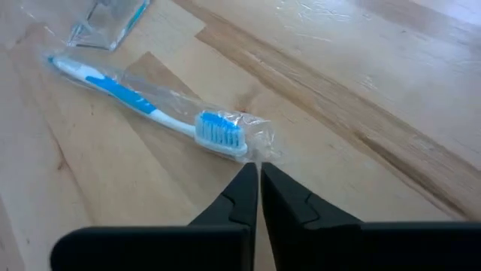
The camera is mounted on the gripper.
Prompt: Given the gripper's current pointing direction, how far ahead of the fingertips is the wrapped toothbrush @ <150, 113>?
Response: About 5.0 centimeters.

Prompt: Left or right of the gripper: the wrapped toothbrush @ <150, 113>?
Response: Hmm, left.

